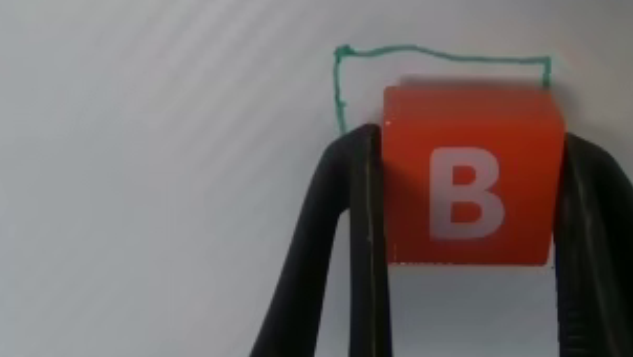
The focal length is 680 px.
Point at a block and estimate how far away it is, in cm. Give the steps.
Location: (470, 137)
Edge pixels: (473, 87), (473, 263)
Size in pixels = 263 - 87 = 176 px
Real size: about 3.2 cm
Depth = focal length * real size / size in pixels = 680 * 3.2 / 176 = 12.4 cm
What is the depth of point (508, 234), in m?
0.121
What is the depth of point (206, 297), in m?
0.151
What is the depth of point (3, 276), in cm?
14.9
